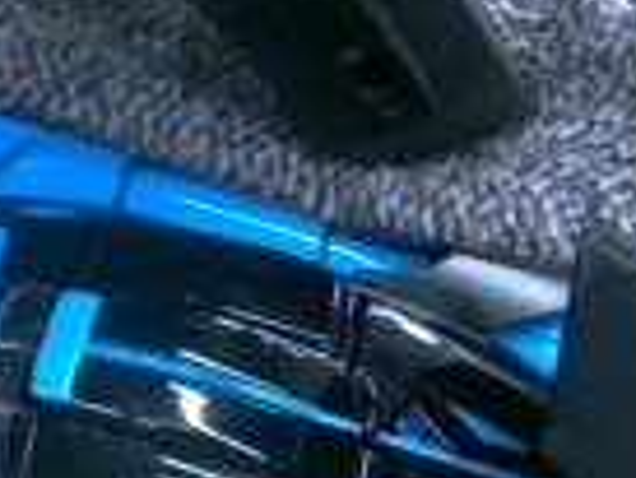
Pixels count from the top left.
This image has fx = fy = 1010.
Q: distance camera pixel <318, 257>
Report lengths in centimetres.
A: 12 cm.
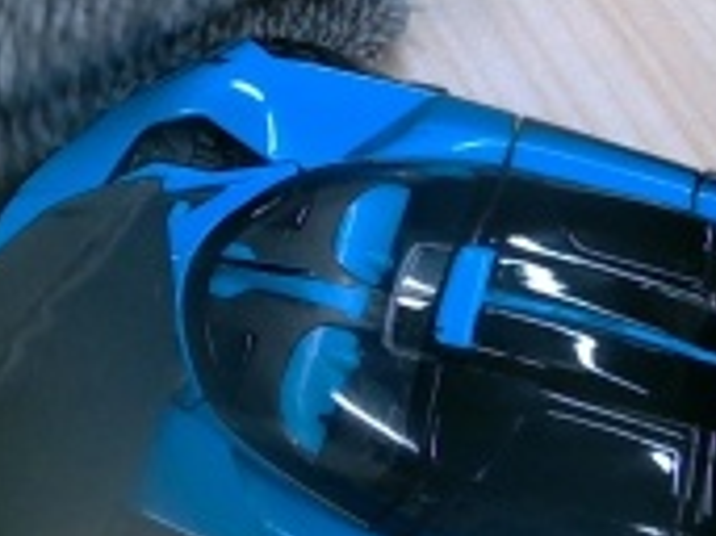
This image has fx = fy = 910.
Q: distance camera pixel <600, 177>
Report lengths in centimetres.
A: 11 cm.
